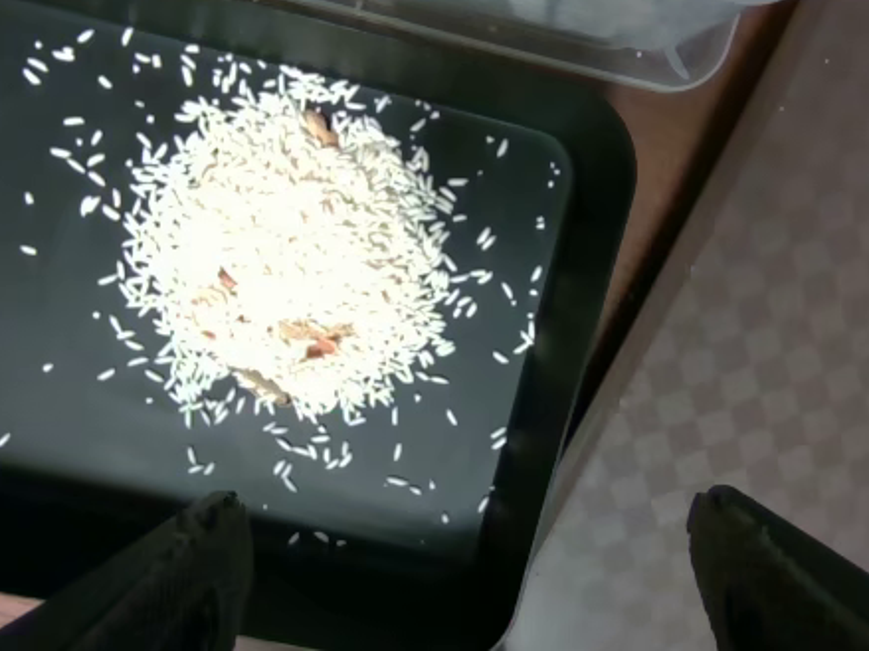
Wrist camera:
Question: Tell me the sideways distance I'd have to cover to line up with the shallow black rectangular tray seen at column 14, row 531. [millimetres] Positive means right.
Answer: -157

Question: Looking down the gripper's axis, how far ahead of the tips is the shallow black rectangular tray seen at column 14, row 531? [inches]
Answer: 3.6

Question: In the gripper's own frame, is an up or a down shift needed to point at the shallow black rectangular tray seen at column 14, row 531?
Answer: down

